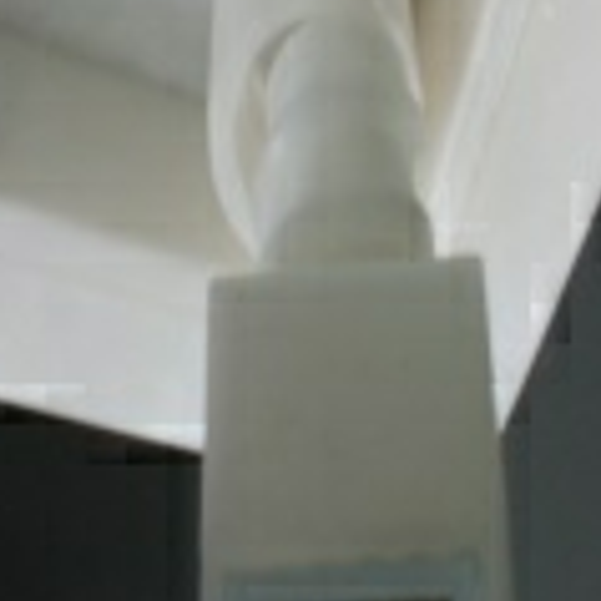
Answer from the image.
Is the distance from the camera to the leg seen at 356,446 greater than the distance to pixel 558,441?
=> no
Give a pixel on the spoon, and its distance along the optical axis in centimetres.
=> not visible
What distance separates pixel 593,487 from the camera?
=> about 20.2 centimeters
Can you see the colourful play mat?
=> no
